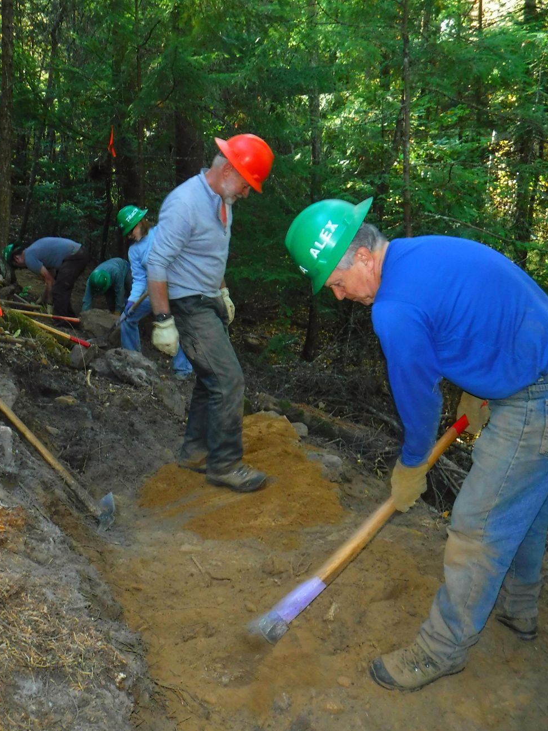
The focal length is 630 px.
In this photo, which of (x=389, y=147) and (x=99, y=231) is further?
(x=99, y=231)

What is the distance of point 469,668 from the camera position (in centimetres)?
310

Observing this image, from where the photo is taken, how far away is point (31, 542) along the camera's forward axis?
3.03m

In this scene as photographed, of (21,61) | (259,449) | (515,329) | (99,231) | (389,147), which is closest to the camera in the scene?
(515,329)

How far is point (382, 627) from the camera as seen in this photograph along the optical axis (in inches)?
131

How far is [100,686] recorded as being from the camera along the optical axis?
2.32 meters

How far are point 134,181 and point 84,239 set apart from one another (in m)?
2.92

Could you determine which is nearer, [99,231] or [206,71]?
[206,71]

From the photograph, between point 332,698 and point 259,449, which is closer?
point 332,698

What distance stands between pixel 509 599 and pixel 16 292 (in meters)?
8.33

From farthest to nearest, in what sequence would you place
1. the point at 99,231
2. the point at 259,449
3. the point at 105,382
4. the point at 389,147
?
the point at 99,231 → the point at 389,147 → the point at 105,382 → the point at 259,449

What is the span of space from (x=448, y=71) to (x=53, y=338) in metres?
5.25

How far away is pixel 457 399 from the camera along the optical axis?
25.2ft

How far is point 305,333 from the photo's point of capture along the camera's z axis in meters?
11.6

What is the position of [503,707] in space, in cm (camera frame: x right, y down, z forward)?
(105, 157, 292)

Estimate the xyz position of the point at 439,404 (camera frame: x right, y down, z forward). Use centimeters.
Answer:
(70, 17, 270)

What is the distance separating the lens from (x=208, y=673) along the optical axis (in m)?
2.92

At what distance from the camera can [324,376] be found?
8579mm

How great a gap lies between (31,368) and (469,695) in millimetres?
4638

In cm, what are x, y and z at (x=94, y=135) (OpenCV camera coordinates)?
(-287, -367, 1006)

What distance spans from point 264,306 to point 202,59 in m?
4.66

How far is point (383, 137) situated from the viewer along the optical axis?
8.09 m

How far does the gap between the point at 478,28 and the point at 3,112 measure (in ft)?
20.4
